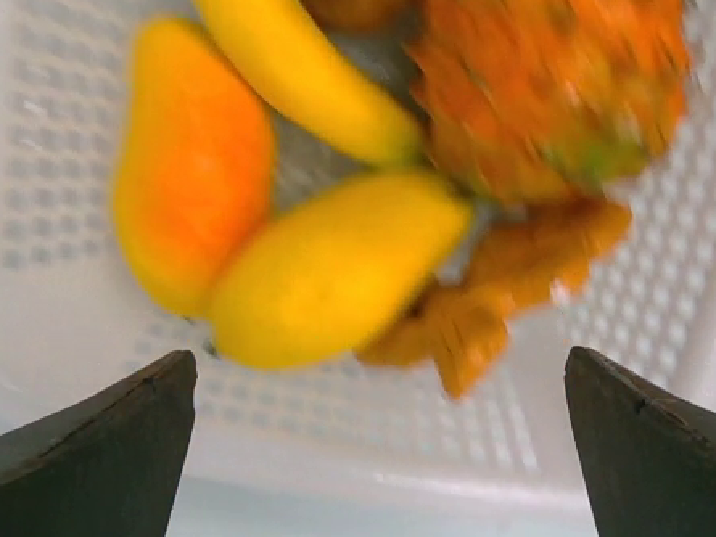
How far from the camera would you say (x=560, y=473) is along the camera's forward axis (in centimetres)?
23.2

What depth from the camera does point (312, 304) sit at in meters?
0.222

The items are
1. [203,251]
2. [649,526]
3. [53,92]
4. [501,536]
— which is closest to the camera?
[649,526]

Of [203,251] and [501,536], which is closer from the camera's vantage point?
[203,251]

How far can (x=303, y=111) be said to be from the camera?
0.786 feet

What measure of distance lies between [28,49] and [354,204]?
118 mm

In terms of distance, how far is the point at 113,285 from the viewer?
0.262 meters

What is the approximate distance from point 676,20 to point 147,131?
19.0 cm

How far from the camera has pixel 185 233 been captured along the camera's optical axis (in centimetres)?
24.7

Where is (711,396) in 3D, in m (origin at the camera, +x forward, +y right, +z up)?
(0.219, 0.128, -0.046)

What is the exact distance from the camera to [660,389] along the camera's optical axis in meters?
0.113

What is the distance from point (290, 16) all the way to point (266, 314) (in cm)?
10.6

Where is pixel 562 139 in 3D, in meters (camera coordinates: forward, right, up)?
(0.199, 0.065, 0.041)

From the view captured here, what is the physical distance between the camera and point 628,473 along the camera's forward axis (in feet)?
0.362

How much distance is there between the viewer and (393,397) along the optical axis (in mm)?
267

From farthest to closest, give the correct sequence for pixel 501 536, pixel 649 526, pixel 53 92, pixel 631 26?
pixel 501 536 > pixel 53 92 > pixel 631 26 > pixel 649 526

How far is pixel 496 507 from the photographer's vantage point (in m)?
0.224

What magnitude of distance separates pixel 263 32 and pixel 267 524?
24.8 centimetres

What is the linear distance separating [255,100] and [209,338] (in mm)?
99

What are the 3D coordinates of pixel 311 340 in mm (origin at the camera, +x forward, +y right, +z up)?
(226, -17, -26)

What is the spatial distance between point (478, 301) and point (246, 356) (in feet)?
0.289

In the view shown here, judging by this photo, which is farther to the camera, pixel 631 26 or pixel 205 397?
pixel 205 397
